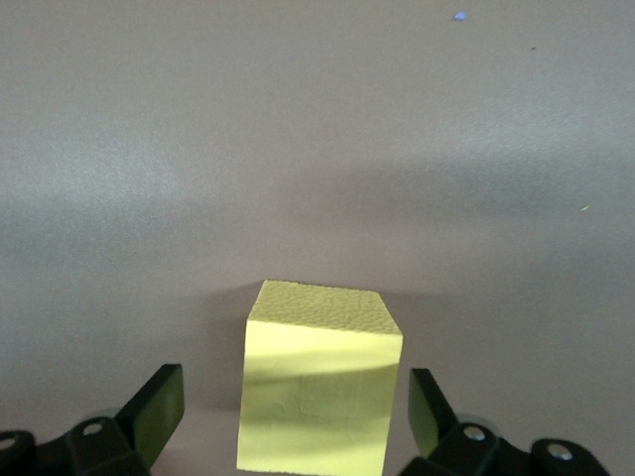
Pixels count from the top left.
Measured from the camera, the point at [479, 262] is 203 mm away.
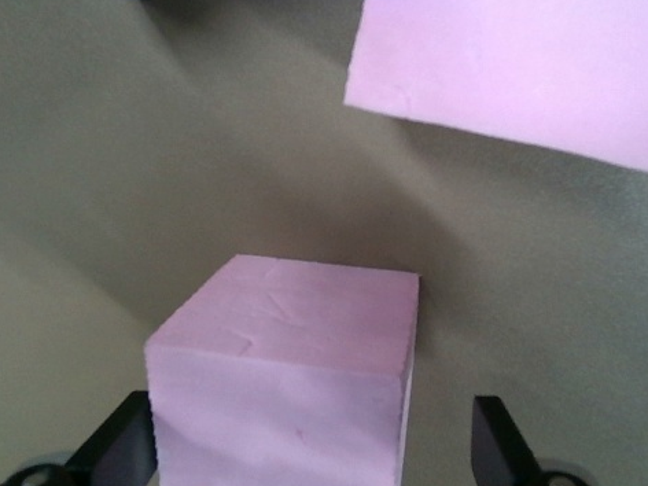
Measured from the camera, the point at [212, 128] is 172 mm away.
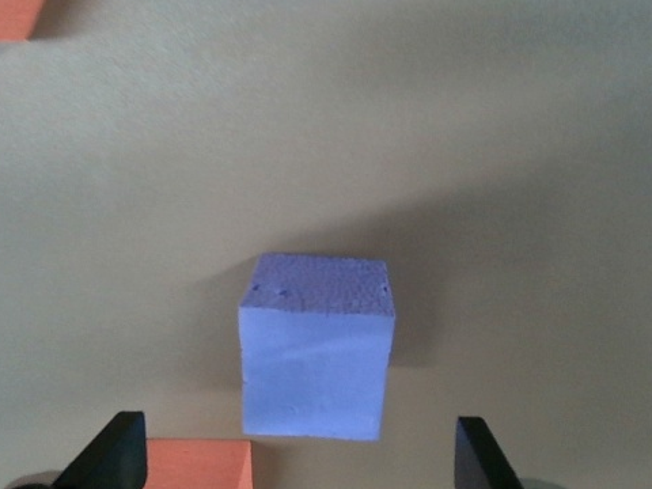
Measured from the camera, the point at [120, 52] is 227 mm away.
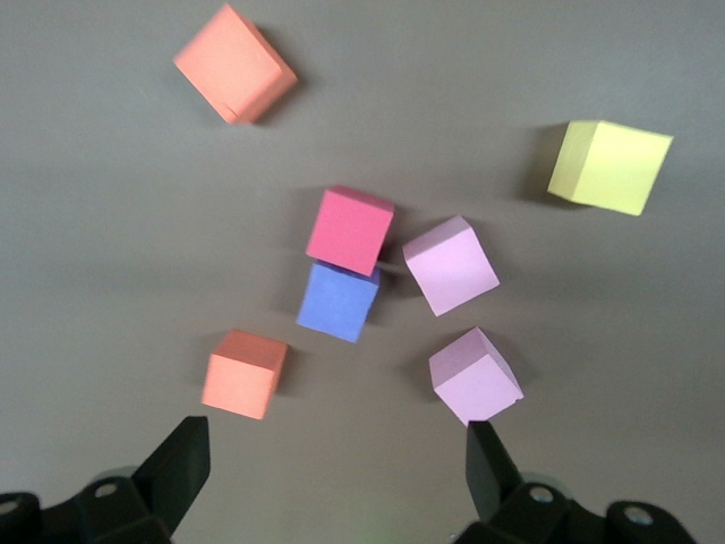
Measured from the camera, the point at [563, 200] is 421 mm away.
